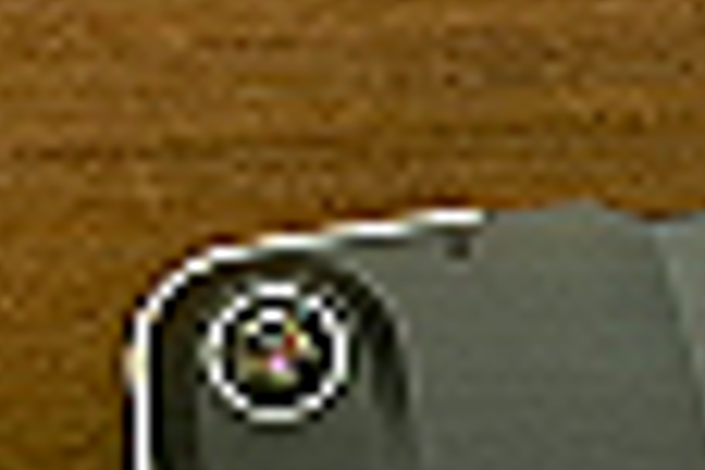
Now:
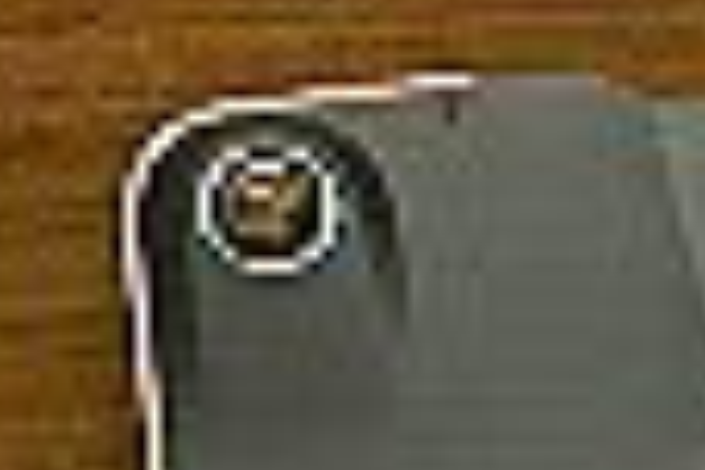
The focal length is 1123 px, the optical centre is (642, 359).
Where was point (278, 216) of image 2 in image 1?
[282, 363]
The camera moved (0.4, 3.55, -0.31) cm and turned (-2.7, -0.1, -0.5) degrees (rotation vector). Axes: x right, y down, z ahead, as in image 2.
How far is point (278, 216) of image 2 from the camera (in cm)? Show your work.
In image 1: (282, 363)
Lens distortion: small
Without the rotation = (282, 363) rotated by (2.7, 0.1, 0.5) degrees = (284, 307)
Disparity in y = 307 − 216 = 91 px
Pixels from centre = 307 − 359 = -52 px
Depth = (focal length × move down − pixels from centre × move ahead) ÷ disparity = (1123 × 3.55 − (-52) × (-0.31)) ÷ 91 = (3986.65 − 16.12) ÷ 91 = 3970.53 ÷ 91 = 43.6 cm
